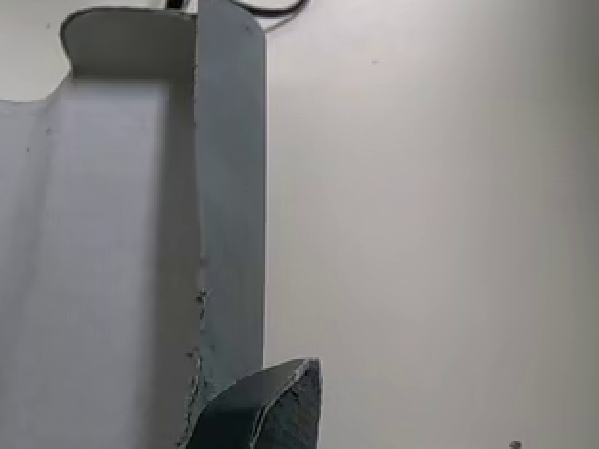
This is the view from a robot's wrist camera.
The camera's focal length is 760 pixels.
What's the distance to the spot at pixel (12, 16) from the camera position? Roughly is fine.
I'd say 28 cm.
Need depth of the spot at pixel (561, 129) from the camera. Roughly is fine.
Looks like 22 cm.
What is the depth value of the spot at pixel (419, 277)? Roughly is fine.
Estimated at 19 cm.
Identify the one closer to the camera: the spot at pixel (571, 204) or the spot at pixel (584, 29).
I'd say the spot at pixel (571, 204).
